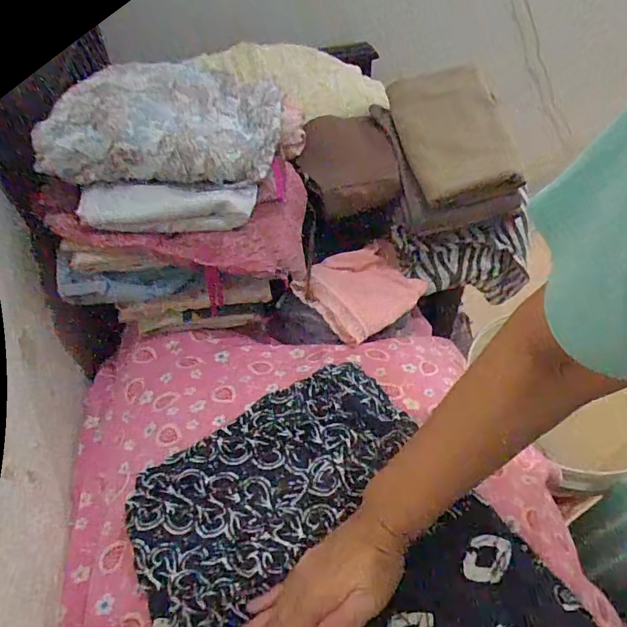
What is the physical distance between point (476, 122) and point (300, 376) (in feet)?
1.323

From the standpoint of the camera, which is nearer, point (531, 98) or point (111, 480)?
point (111, 480)

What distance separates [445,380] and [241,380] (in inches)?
9.41

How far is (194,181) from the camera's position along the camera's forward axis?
0.521m

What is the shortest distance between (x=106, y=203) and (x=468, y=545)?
47.9 centimetres

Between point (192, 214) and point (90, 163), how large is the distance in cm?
11.4

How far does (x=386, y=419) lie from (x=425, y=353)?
15.4cm

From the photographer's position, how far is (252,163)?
519 millimetres

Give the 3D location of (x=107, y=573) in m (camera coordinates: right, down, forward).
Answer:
(-0.206, 0.260, 0.470)

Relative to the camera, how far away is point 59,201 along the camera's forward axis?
19.56 inches

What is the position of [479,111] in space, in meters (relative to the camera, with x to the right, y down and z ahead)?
(0.213, -0.259, 0.605)

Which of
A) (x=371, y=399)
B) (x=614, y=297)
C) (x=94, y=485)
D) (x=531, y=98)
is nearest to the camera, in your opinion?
(x=614, y=297)

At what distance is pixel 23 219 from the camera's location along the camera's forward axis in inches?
19.28

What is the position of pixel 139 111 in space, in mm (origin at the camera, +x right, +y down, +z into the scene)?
(-189, -219, 510)

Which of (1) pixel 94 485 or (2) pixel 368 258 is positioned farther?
(2) pixel 368 258

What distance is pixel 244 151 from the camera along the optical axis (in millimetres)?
511

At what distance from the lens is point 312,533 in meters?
0.391

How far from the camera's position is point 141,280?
55.0cm

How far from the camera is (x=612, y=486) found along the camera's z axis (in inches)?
25.74

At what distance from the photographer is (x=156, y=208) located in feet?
1.694

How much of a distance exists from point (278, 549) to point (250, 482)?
7.0cm

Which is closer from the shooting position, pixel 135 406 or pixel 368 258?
pixel 135 406

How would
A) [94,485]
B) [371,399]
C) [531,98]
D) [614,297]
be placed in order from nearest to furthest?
1. [614,297]
2. [371,399]
3. [94,485]
4. [531,98]
